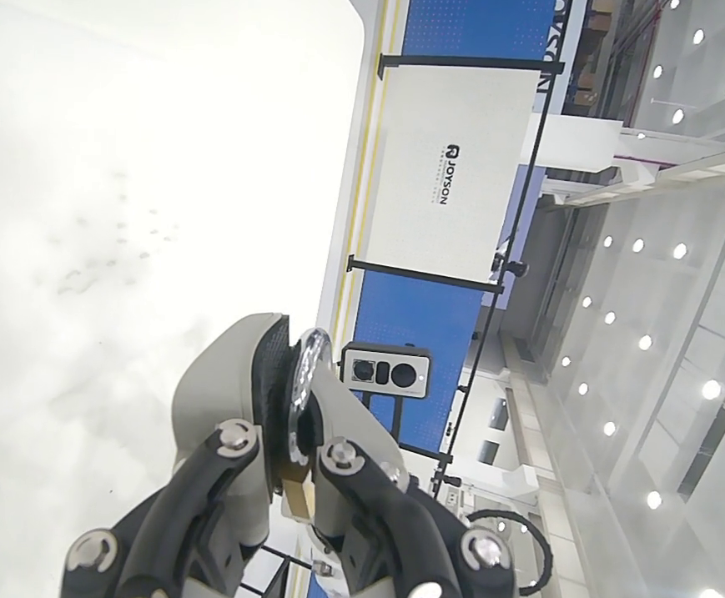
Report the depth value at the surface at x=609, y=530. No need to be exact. around 192 inches
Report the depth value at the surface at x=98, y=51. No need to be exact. around 8 inches
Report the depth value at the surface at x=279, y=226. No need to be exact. around 19 inches
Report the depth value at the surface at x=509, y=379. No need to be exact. around 278 inches
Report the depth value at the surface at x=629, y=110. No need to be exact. around 231 inches
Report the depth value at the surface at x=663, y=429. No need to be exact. around 191 inches
